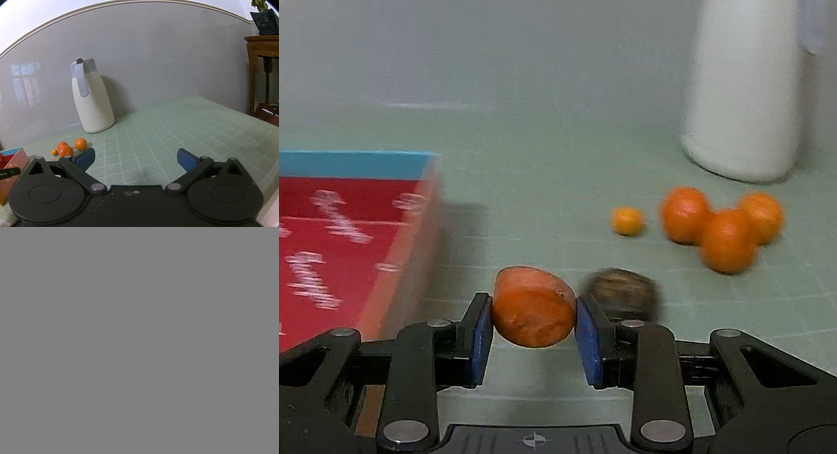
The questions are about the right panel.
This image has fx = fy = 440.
[request] Does the point at column 552, row 14 sit beyond the 60 cm mark from the camera? (yes/no)
[reply] no
[request] How far does the small kumquat @ column 628, row 221 sit from the point at column 788, row 55, in cm?
[reply] 21.2
[request] Need depth of the small kumquat @ column 628, row 221 from the camera. [cm]
[reply] 30.7
[request] Camera distance of the point at column 788, row 55, in cm?
[reply] 32.7
[request] Could you estimate how far the point at column 355, row 49 is from the camera, in cm?
[reply] 44.3
[request] Please determine how far apart the point at column 552, row 14 and the point at column 520, row 55 are. [cm]
[reply] 5.9
[request] Estimate how far from the lens the point at column 674, row 367 is. [cm]
[reply] 8.4
[request] At what distance from the camera does the point at column 367, row 48 appear, in cm?
[reply] 44.3
